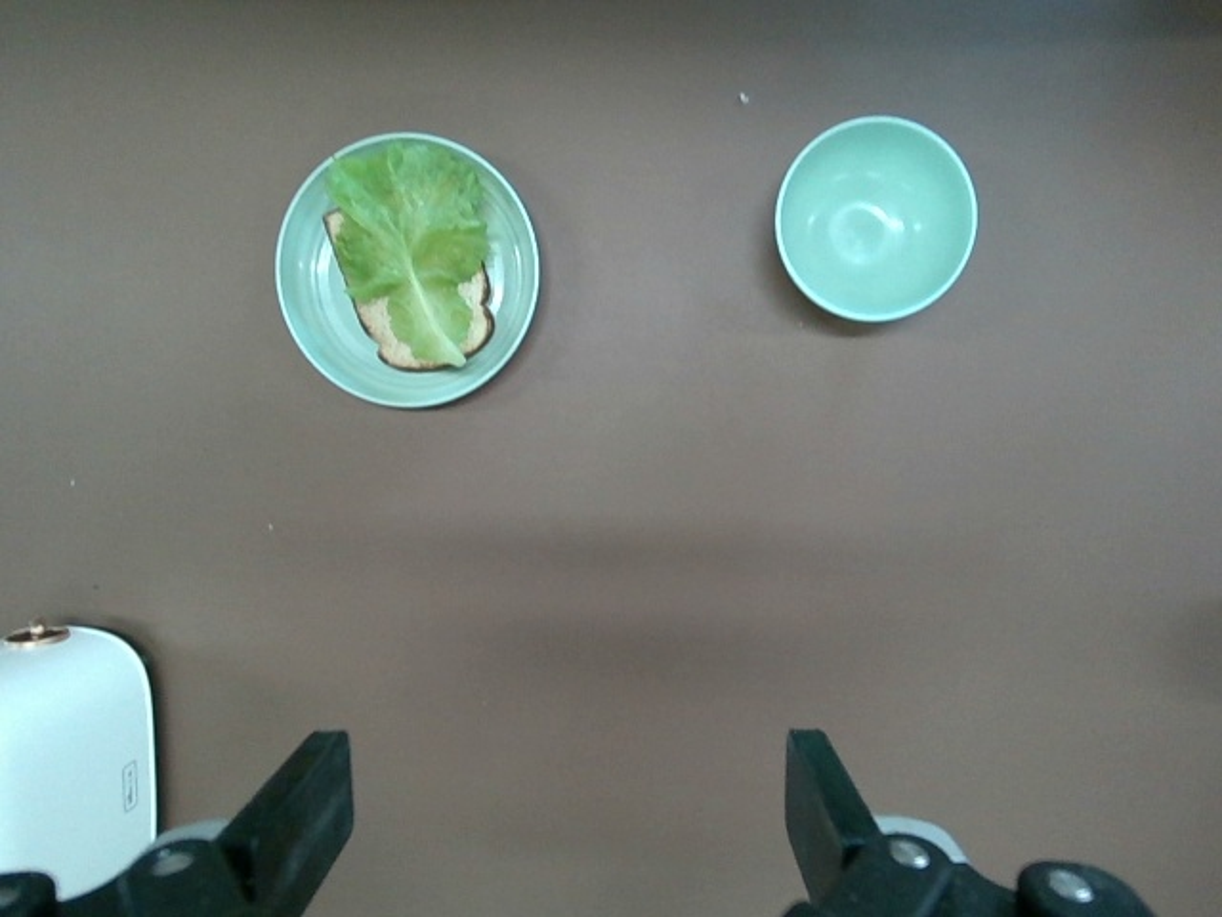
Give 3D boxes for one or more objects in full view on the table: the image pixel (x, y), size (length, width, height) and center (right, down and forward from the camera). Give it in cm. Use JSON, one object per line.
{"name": "green bowl", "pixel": [877, 218], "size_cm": [13.2, 13.1, 4.5], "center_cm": [18.5, -16.7, 52.7]}
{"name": "green plate", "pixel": [316, 310], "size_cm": [20.2, 19.7, 2.0], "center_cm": [-15.3, -14.1, 56.4]}

